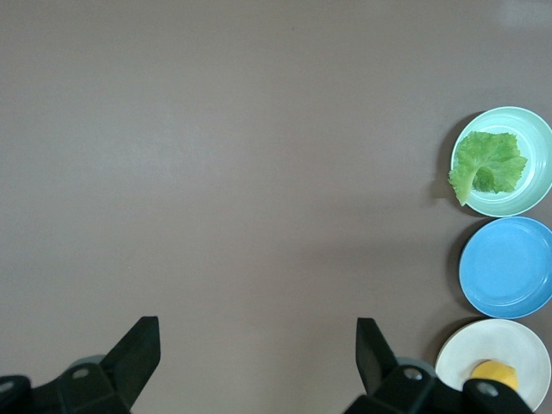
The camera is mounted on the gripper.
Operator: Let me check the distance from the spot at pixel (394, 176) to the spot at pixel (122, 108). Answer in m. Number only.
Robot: 0.514
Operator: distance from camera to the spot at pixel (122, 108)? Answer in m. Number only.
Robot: 0.601
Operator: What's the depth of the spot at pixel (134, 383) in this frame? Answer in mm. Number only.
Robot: 126
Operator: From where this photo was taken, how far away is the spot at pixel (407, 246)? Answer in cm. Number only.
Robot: 64.1
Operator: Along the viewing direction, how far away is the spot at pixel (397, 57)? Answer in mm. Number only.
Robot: 602
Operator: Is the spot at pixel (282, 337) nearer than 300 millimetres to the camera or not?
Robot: No
